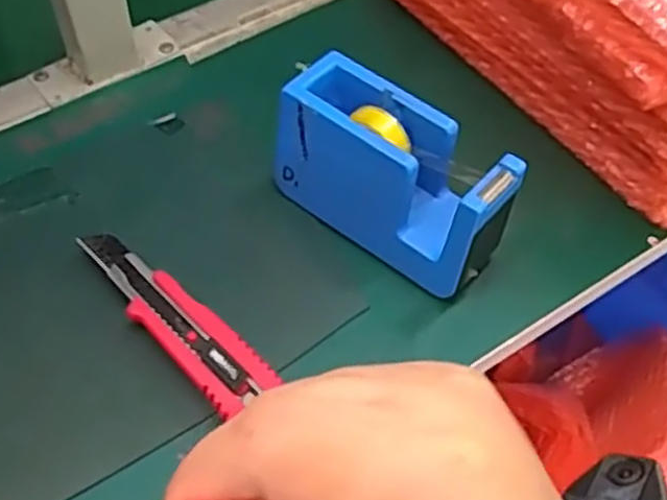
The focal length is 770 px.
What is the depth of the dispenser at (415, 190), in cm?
42.5
